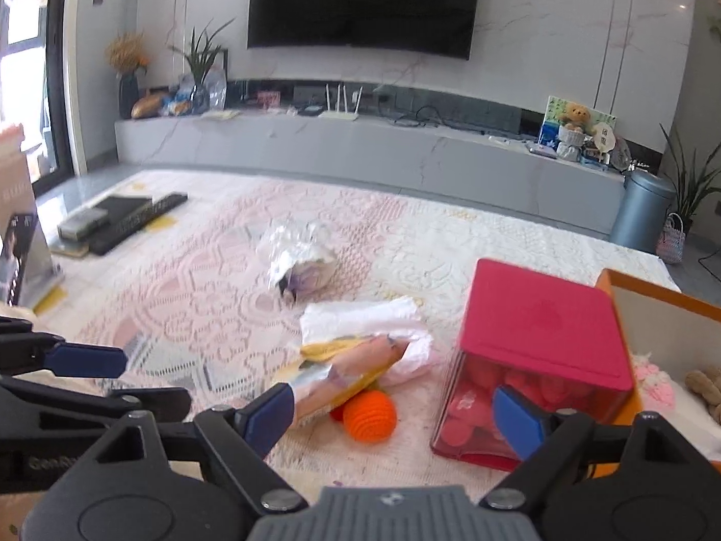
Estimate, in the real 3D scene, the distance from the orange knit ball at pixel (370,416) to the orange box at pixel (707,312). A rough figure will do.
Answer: 35 cm
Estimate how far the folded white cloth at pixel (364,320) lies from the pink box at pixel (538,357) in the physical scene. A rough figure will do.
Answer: 19 cm
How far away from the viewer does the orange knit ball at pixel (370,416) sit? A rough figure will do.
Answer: 27 cm
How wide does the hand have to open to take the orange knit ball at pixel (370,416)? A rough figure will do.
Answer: 4 cm
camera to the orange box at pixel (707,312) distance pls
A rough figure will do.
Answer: 30 cm
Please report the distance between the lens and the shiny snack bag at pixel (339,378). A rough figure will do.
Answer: 26 cm
